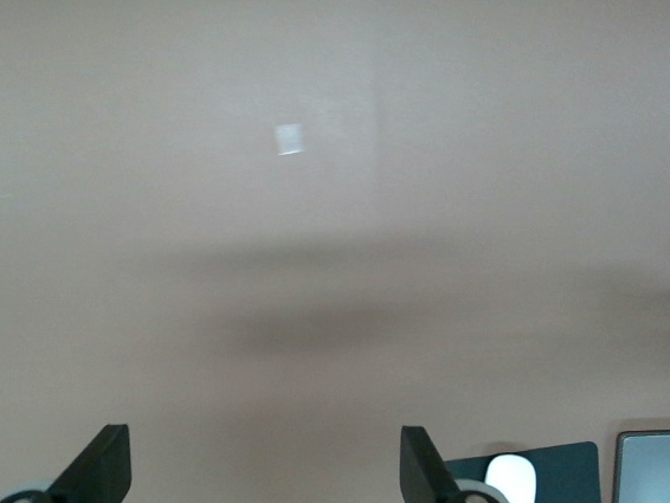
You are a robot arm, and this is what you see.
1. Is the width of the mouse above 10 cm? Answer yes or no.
no
